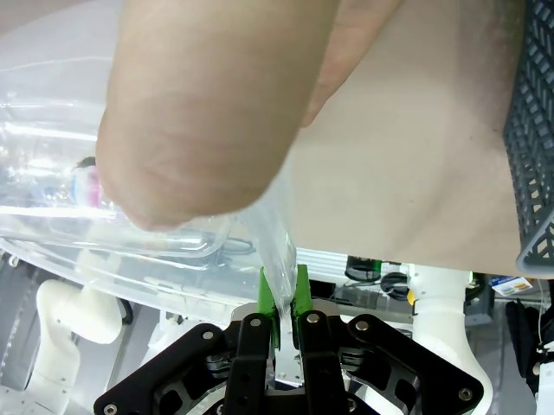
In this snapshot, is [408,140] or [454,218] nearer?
[408,140]

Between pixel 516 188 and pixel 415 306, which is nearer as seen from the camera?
pixel 516 188

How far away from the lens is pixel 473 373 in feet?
1.434

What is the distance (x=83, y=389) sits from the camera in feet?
8.165

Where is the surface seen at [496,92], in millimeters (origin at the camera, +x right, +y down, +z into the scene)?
(180, -100, 200)

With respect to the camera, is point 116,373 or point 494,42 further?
point 116,373

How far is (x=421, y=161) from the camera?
29.1 centimetres

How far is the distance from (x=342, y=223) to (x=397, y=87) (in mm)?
224

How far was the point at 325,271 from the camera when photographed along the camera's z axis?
0.921m

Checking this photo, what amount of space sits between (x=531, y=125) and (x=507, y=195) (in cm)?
15.4

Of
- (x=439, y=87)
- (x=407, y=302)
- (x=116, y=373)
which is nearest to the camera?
(x=439, y=87)

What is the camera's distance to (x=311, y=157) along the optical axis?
32.7 centimetres

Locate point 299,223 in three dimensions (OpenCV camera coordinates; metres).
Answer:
(0.031, 0.013, 0.447)

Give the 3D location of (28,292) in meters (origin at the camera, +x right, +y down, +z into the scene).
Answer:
(-2.727, 0.860, 2.589)

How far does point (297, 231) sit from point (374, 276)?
29.8cm

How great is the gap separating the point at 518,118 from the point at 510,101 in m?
0.022

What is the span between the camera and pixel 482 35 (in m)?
0.166

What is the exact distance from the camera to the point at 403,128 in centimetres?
26.3

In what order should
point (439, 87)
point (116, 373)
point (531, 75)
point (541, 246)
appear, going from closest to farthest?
point (531, 75)
point (541, 246)
point (439, 87)
point (116, 373)

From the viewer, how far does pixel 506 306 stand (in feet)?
6.850

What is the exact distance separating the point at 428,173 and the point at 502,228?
15.7 cm

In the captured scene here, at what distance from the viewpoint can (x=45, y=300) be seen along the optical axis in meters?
0.633

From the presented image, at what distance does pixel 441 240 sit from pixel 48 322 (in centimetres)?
90.0
